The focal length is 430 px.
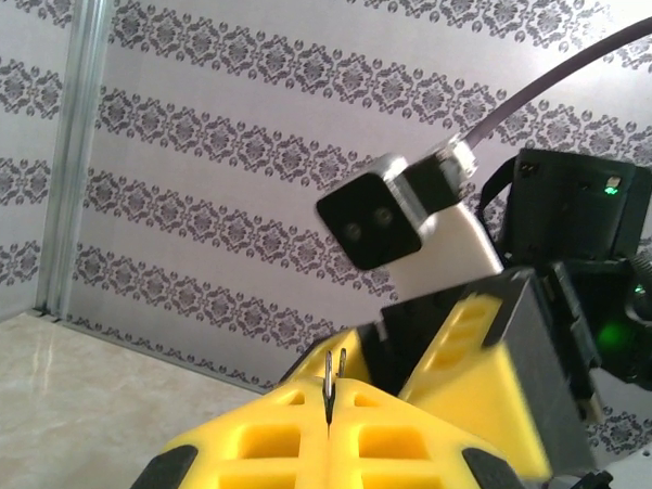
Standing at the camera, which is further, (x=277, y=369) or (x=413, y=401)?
(x=277, y=369)

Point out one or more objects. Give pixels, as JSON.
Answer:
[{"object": "keyring", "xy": [329, 376]}]

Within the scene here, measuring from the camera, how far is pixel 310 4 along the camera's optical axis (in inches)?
24.19

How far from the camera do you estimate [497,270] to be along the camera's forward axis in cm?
18.1

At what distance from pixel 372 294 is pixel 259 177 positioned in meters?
0.253

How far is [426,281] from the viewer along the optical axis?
193mm

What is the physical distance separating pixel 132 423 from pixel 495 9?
70.7 centimetres

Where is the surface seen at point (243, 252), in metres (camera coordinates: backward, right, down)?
(-0.691, -0.133, 0.012)

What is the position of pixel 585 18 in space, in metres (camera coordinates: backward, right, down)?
(-0.565, 0.347, -0.302)

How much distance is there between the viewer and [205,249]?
0.700 metres

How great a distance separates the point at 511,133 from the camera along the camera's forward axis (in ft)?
1.979

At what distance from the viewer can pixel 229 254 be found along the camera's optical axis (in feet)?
2.282

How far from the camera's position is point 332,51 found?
0.620 meters

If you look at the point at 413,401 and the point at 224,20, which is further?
the point at 224,20

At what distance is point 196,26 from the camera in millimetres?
644

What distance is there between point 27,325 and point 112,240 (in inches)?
7.04

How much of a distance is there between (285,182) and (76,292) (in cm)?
42.9

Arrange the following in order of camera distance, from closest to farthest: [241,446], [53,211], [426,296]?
[241,446] < [426,296] < [53,211]
